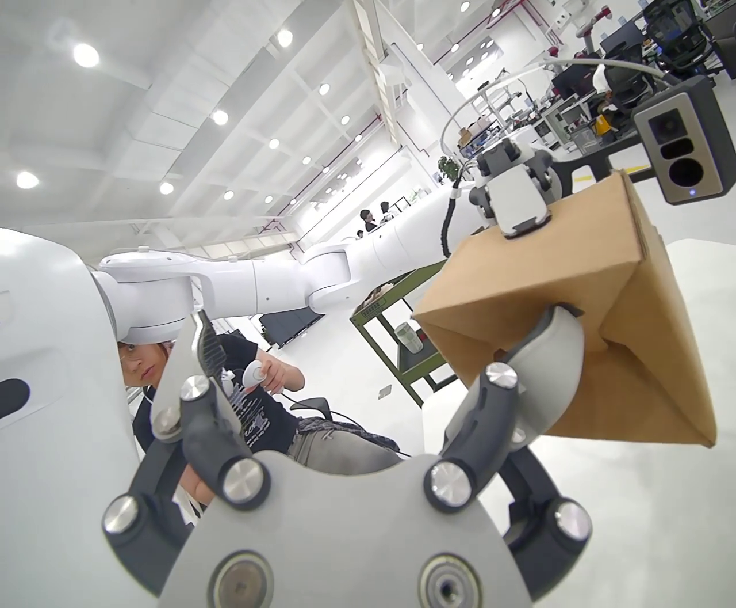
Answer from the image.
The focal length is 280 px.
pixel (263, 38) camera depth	3.60 m.
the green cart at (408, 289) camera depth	0.99 m.
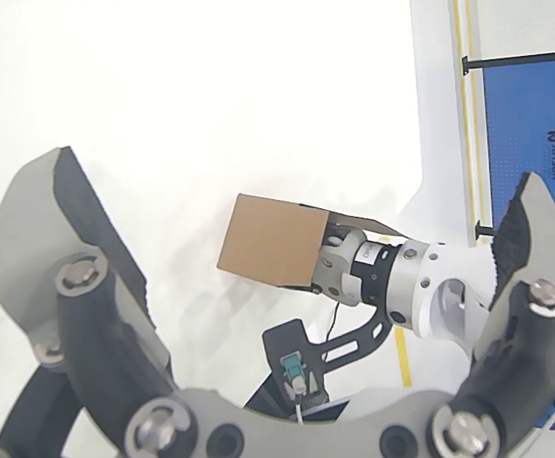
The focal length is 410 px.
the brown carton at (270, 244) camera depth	0.39 m.
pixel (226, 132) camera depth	0.41 m.
